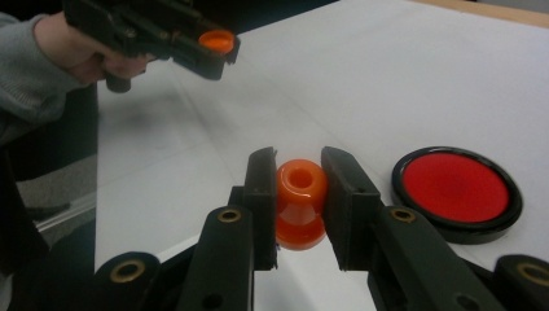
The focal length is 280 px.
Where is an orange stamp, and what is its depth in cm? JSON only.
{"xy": [299, 201], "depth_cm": 8.2}
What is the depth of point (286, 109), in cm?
28.5
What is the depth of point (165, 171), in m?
0.245
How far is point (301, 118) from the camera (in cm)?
27.0
